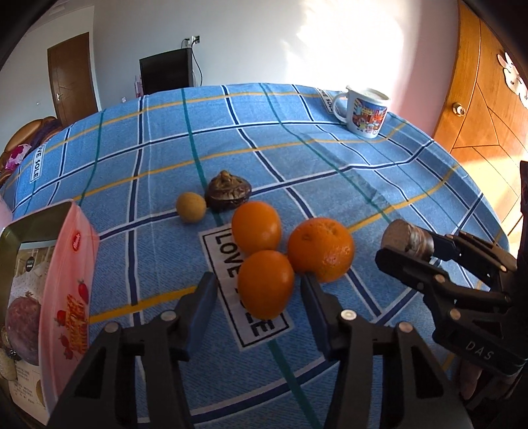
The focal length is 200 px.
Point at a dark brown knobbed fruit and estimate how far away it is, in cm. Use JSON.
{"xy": [227, 194], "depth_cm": 16.5}
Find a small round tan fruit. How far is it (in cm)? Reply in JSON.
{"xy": [190, 208], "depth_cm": 15.3}
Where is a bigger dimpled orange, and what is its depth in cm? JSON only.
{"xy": [320, 249], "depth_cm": 11.8}
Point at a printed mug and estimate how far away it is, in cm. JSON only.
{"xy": [362, 112], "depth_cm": 30.7}
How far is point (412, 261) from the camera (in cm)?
9.4
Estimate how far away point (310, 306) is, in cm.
9.4
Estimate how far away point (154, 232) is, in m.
0.15
